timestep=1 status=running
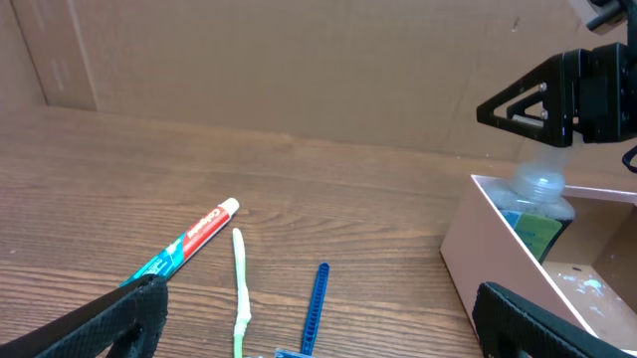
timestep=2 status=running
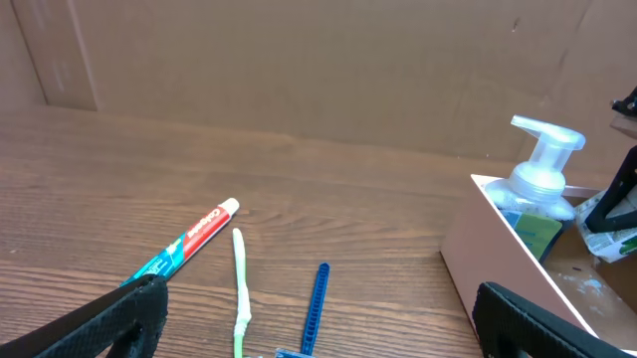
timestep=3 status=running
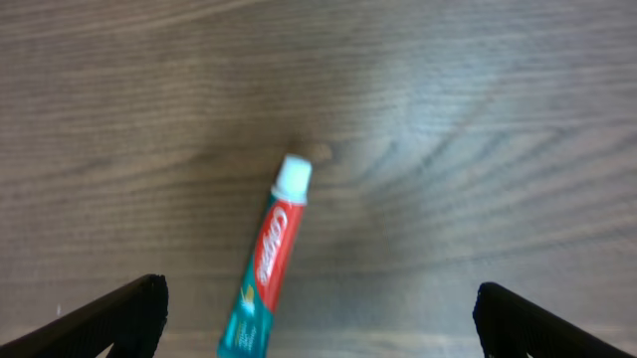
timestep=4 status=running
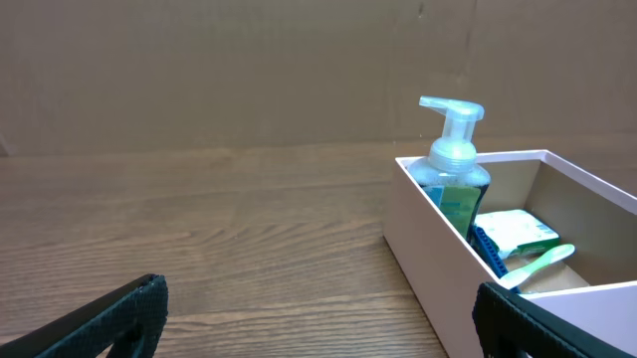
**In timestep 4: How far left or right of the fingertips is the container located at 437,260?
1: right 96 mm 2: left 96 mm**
1

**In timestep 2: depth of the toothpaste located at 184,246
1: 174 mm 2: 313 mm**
2

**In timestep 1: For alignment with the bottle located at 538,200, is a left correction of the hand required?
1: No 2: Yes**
1

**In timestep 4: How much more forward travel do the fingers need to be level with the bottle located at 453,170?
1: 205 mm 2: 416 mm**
1

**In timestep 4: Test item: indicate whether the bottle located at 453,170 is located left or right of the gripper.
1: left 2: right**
2

